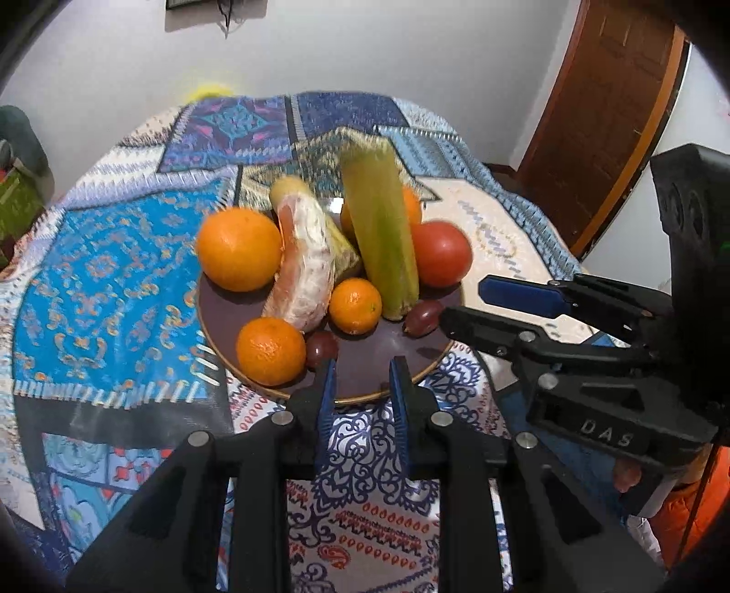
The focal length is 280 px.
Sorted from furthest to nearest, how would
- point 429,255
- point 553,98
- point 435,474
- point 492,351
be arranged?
1. point 553,98
2. point 429,255
3. point 492,351
4. point 435,474

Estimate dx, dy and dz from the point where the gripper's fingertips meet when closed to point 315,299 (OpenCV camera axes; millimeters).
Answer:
(-28, -32, 26)

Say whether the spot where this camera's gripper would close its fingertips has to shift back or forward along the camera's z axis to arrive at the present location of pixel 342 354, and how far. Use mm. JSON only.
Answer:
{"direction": "forward", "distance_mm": 43}

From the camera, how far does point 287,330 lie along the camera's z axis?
0.14 metres

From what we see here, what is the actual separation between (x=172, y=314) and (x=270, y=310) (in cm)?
7.4

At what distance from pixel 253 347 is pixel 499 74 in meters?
1.94

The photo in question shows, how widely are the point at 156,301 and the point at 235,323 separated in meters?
0.07

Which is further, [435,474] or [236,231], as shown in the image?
[236,231]

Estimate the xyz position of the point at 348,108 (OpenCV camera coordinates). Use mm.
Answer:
(-32, -332, 422)

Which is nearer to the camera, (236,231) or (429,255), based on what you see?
(236,231)

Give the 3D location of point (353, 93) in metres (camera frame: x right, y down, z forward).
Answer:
(-0.027, -0.410, 0.466)

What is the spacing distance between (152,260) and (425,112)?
54.0cm

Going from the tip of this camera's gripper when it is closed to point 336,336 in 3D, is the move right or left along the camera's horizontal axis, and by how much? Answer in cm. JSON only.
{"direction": "left", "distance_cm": 2.0}

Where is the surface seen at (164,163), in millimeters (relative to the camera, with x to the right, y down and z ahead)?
(-275, -177, 279)

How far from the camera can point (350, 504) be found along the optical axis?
0.395 feet

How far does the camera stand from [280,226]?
19.4cm

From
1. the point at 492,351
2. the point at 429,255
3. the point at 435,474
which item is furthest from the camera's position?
the point at 429,255

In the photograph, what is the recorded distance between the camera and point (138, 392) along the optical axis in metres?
0.13

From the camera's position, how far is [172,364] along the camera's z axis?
14.2 centimetres

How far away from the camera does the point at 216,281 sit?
16.8 centimetres

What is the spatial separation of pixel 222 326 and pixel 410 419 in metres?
0.14

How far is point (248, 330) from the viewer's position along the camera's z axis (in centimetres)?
13.2

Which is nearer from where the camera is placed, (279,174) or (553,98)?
(279,174)

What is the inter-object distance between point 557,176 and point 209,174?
6.794ft

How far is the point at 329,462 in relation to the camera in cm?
13.6

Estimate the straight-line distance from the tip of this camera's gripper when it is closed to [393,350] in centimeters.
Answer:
5.1

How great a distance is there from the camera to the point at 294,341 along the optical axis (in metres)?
0.14
